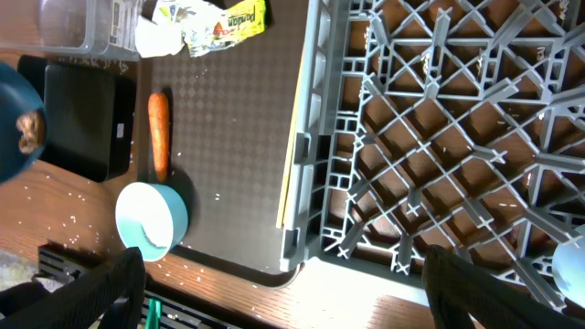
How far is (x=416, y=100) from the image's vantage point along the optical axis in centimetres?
31.8

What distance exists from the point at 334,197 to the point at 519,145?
0.196 m

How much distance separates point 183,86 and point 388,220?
34.6 cm

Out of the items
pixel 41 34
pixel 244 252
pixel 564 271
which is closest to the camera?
pixel 564 271

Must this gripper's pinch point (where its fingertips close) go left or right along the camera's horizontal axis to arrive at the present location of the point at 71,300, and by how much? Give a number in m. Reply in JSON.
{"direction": "left", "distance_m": 0.047}

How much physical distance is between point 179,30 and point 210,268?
351 millimetres

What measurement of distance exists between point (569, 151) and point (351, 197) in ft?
0.659

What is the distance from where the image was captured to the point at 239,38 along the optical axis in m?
0.393

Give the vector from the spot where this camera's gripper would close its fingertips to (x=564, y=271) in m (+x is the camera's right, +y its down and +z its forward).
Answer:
(0.215, 0.050, 0.135)

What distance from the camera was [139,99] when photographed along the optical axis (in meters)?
0.484

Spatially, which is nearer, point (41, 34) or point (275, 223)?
point (275, 223)

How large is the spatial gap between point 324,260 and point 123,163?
37.2 cm

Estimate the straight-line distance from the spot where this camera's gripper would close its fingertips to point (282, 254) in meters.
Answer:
0.205

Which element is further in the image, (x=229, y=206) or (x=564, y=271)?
(x=229, y=206)

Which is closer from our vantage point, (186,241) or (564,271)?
(564,271)

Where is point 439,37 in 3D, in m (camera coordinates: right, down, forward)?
(0.139, -0.117, 0.274)

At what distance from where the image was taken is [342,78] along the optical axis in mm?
341

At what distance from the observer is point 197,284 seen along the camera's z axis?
0.472m

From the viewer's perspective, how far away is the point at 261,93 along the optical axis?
39.6 cm

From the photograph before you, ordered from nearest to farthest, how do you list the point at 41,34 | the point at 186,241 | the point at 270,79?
the point at 270,79
the point at 186,241
the point at 41,34

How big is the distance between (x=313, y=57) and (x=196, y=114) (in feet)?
0.778

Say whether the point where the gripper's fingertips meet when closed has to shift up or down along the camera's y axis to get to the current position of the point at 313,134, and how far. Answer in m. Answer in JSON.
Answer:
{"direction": "up", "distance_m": 0.063}

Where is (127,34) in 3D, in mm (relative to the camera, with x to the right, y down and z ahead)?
(-241, -191, 437)

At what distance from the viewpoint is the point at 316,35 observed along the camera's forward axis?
0.880ft

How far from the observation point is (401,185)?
1.099ft

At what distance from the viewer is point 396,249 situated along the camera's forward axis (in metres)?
0.336

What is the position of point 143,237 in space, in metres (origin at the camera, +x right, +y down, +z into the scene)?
(-0.240, 0.123, 0.486)
